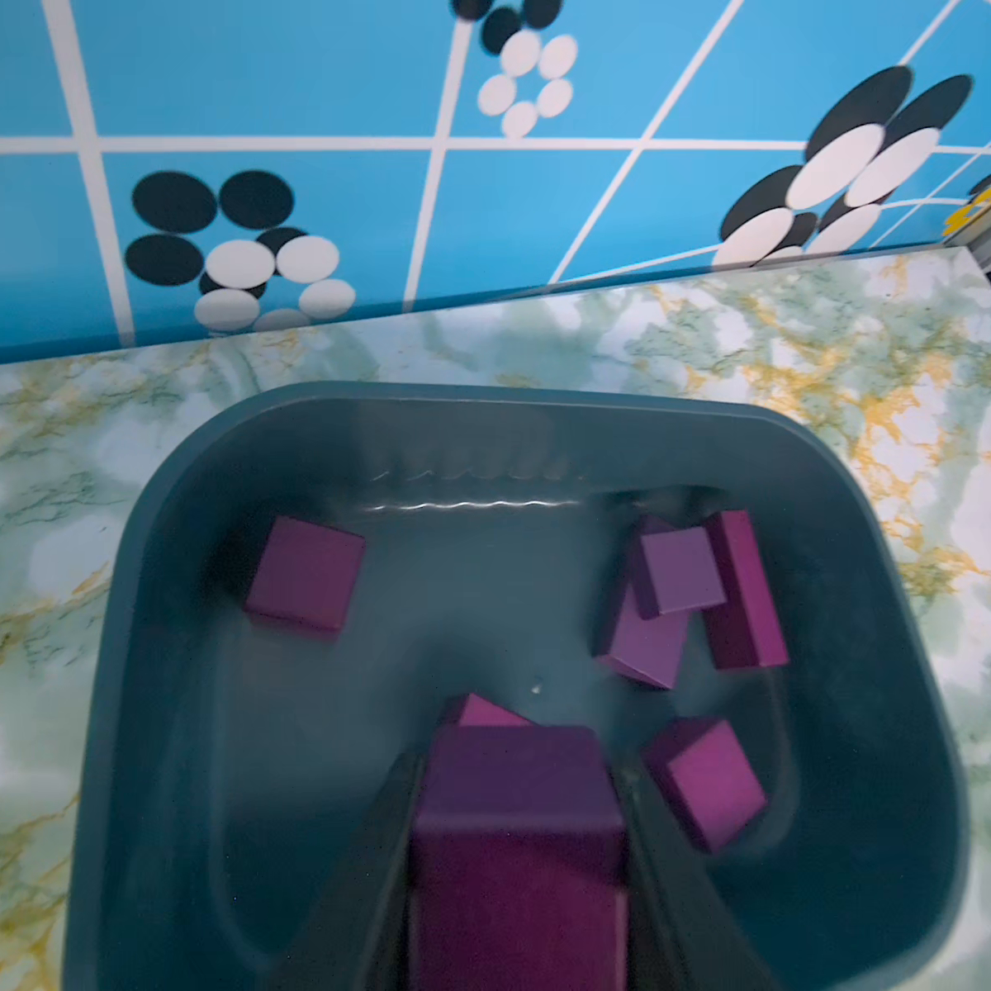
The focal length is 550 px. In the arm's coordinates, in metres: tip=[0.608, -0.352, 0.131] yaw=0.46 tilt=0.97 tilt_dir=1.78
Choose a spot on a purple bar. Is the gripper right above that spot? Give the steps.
Purple bar: pixel (515, 860)
Going straight down, the gripper lands at: (507, 778)
Gap right in the picture: about -0.007 m
Gap up in the picture: about -0.008 m
Picture right, in the arm's axes = (cos(yaw), sin(yaw)) = (cos(0.46), sin(0.46)) = (0.896, 0.444)
Picture up, in the arm's axes = (-sin(yaw), cos(yaw)) = (-0.444, 0.896)
Move = gap right * picture right + gap up * picture up = -0.007 * (0.896, 0.444) + (-0.008) * (-0.444, 0.896) = (-0.003, -0.010) m
New position = tip + move = (0.608, -0.352) + (-0.003, -0.010) = (0.605, -0.362) m
Length of the move = sqrt((-0.003)^2 + (-0.010)^2) = 0.010 m
Lined up (within 0.02 m)? 0.010 < 0.02, so yes
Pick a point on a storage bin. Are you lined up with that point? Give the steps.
Storage bin: pixel (167, 601)
Going straight down, the gripper lands at: (507, 778)
Gap right in the picture: about -0.072 m
Gap up in the picture: about 0.038 m
Picture right, in the arm's axes = (cos(yaw), sin(yaw)) = (cos(0.46), sin(0.46)) = (0.896, 0.444)
Picture up, in the arm's axes = (-sin(yaw), cos(yaw)) = (-0.444, 0.896)
Move = gap right * picture right + gap up * picture up = -0.072 * (0.896, 0.444) + 0.038 * (-0.444, 0.896) = (-0.081, 0.002) m
New position = tip + move = (0.608, -0.352) + (-0.081, 0.002) = (0.527, -0.350) m
Length of the move = sqrt((-0.081)^2 + 0.002^2) = 0.081 m
Lined up (within 0.02 m)? 0.081 >= 0.02, so no
